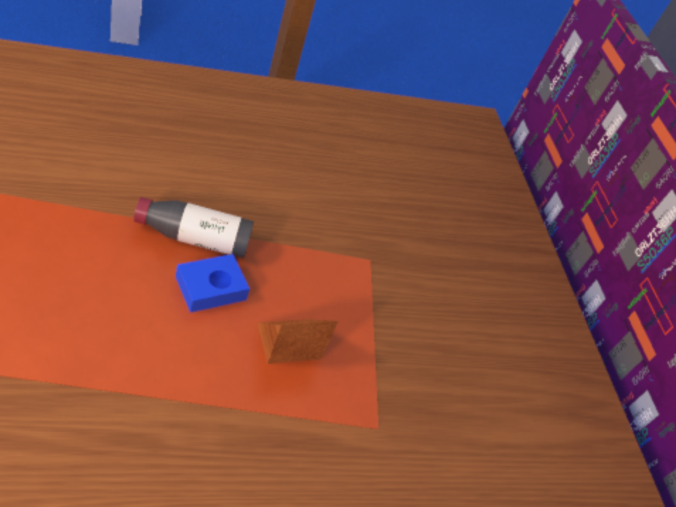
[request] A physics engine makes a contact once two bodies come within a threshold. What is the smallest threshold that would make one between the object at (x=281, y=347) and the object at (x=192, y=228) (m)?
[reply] 0.082 meters.
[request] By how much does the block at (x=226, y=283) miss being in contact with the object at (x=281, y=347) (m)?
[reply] 0.031 meters.
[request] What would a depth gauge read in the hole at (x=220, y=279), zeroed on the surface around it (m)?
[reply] 0.011 meters.
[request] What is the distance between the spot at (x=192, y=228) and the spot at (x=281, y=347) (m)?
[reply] 0.175 meters.
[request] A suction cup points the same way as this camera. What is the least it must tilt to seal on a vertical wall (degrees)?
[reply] 45°.
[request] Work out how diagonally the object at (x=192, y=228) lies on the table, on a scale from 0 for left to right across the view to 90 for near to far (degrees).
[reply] 7°.
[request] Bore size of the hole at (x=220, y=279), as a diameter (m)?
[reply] 0.026 meters.
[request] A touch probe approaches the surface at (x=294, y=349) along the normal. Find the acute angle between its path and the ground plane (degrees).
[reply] 0°.
